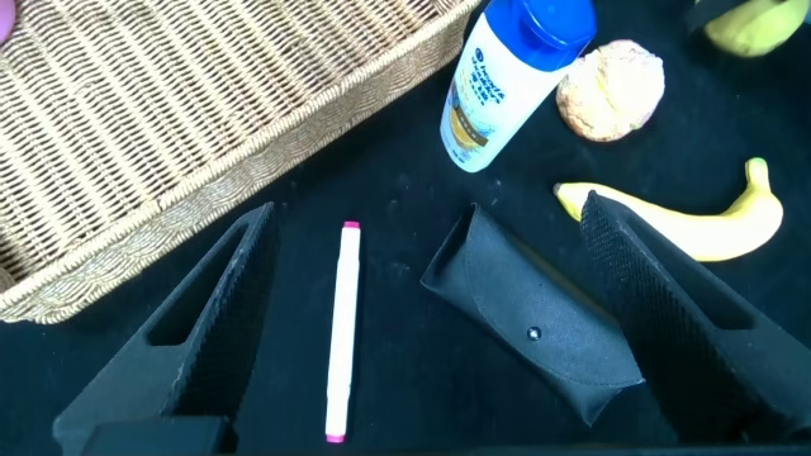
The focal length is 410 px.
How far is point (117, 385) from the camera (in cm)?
6.4
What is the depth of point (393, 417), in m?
0.290
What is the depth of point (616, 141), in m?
0.347
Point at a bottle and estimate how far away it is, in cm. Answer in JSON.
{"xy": [534, 33], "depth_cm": 17.9}
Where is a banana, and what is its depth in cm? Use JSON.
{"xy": [719, 236], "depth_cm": 30.3}
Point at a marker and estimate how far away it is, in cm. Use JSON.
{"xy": [342, 346], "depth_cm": 28.9}
